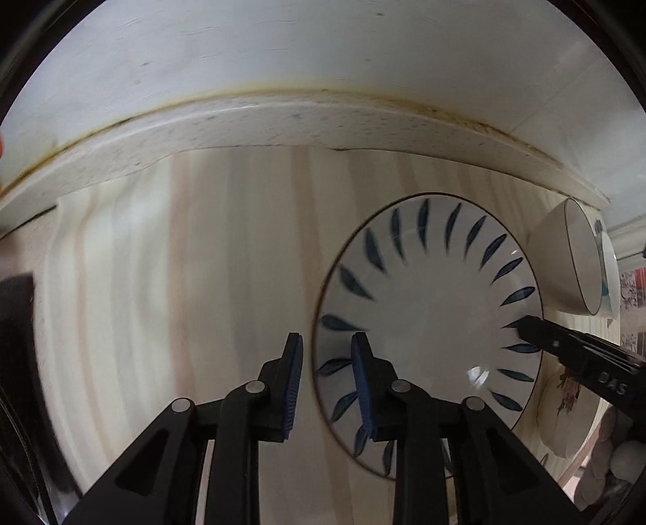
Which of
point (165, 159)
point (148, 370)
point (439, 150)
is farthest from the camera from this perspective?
point (439, 150)

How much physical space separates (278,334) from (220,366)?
0.125 ft

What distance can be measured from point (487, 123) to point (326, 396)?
0.829ft

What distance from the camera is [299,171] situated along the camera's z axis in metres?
0.150

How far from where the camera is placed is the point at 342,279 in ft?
0.424

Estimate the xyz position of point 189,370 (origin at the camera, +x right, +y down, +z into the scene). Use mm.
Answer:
(-76, 54, 116)

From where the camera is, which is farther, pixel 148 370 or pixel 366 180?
pixel 366 180

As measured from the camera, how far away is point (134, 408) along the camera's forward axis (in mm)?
102

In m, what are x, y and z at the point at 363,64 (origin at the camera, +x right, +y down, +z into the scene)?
(0.025, -0.136, 0.116)

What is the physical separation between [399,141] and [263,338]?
172mm

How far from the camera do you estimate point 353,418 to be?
4.33 inches

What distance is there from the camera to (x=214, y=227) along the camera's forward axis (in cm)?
13.3

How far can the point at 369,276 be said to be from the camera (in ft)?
0.453

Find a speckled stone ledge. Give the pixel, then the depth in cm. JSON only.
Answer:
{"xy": [283, 124], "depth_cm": 15.0}

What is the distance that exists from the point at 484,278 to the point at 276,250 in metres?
0.148

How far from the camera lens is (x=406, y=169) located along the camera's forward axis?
16.6 cm

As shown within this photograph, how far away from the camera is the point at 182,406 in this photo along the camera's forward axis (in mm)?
63

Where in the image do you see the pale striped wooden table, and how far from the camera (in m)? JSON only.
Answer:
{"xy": [202, 282], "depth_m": 0.126}

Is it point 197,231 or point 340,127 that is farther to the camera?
point 340,127

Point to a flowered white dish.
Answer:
(565, 408)
